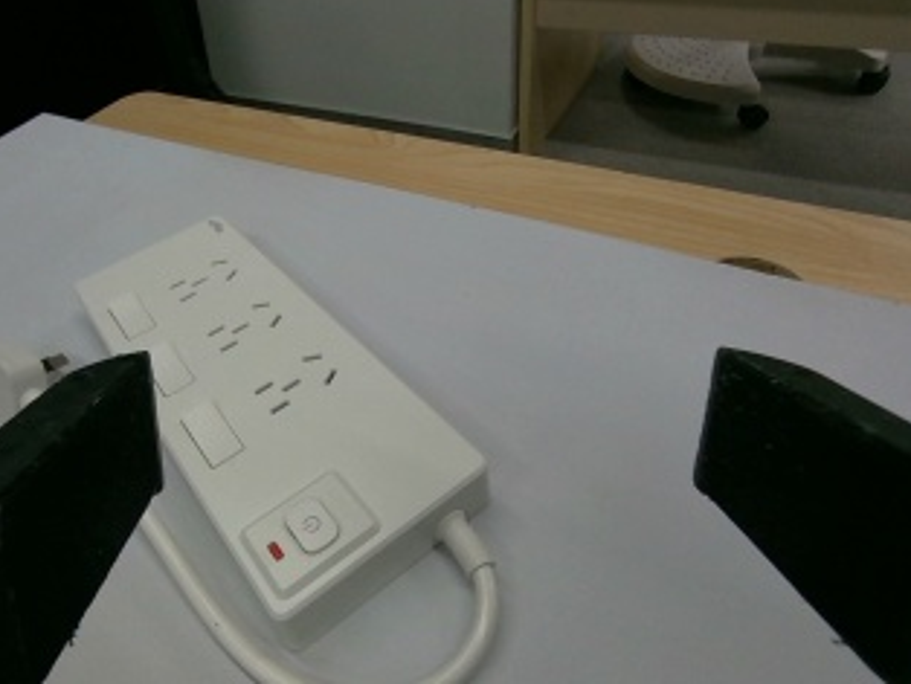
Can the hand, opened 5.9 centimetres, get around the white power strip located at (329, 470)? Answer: No
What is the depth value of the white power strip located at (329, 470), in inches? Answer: 8.5 inches from the camera.
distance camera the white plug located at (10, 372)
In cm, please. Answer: The white plug located at (10, 372) sits about 26.0 centimetres away.
